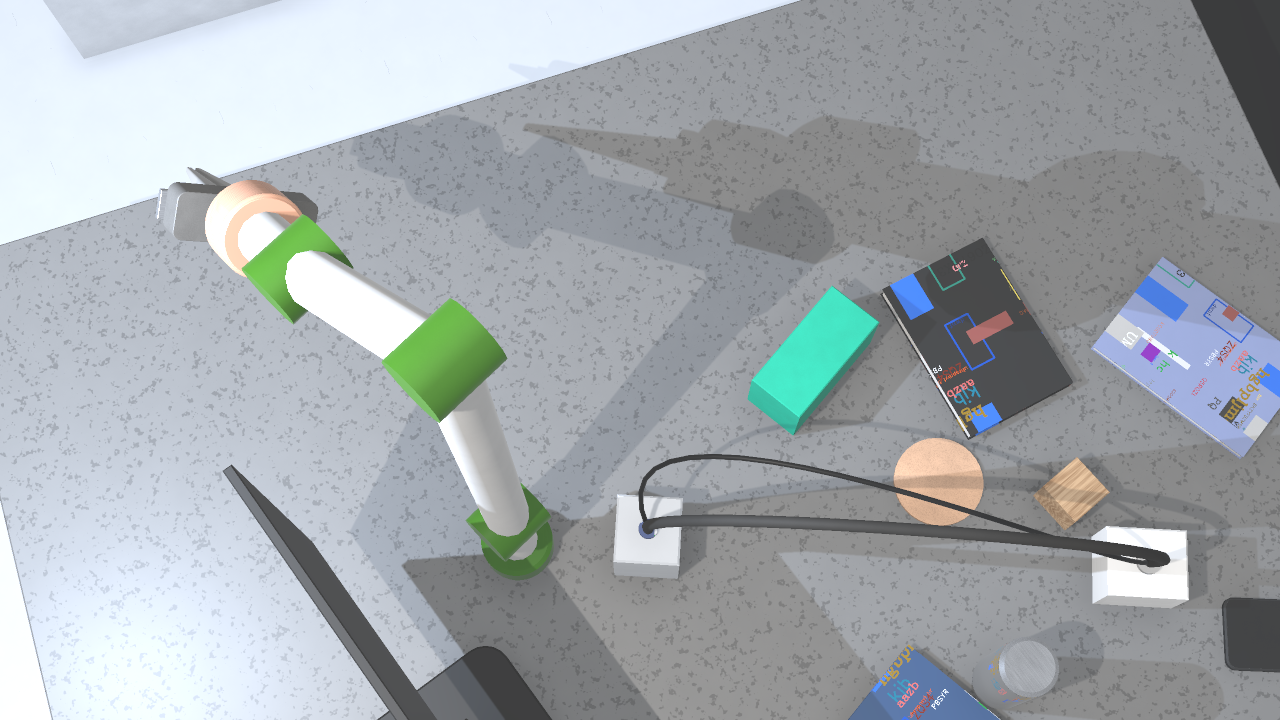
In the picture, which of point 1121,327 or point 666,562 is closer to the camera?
point 666,562

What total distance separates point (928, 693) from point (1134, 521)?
271mm

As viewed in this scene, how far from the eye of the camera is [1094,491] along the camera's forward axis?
163.1 centimetres

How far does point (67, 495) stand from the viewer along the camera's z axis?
167.6cm

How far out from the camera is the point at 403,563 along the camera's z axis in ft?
5.44

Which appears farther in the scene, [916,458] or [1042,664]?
[916,458]

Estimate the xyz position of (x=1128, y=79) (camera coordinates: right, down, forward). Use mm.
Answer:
(516, -296, 1801)

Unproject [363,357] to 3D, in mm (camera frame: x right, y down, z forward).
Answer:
(-278, -3, 1716)

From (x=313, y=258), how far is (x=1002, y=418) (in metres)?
0.79

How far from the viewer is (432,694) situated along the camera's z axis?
1.61m

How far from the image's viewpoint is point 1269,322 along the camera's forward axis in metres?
1.73

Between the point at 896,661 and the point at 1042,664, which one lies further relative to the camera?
the point at 896,661

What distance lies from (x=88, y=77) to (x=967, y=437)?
1772mm

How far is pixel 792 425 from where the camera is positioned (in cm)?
166.2

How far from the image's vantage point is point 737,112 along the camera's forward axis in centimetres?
179.0

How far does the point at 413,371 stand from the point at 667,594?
0.69 metres

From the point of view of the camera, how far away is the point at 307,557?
1.33 meters
